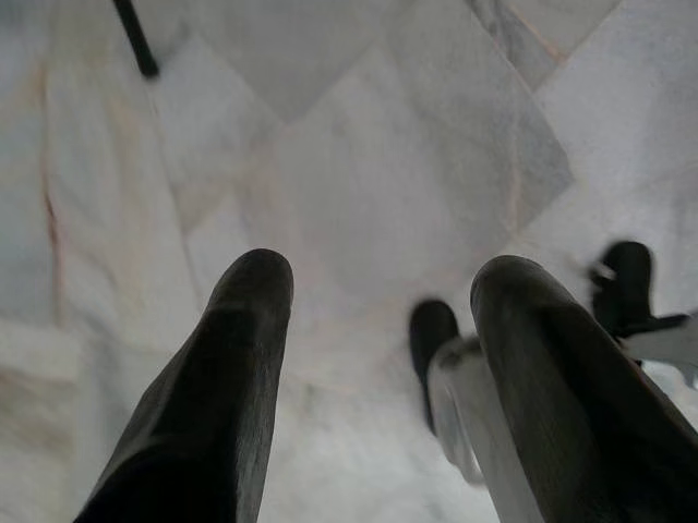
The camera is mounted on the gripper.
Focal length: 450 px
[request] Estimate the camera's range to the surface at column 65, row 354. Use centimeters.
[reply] approximately 67.0 cm
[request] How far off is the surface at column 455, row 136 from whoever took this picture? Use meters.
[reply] approximately 0.616 m
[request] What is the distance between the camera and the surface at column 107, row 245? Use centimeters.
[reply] approximately 65.4 cm
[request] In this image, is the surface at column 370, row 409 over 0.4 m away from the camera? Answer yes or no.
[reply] yes
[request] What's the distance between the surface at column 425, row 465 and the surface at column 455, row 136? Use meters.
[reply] approximately 0.474 m
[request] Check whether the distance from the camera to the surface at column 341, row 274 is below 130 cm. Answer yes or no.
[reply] yes
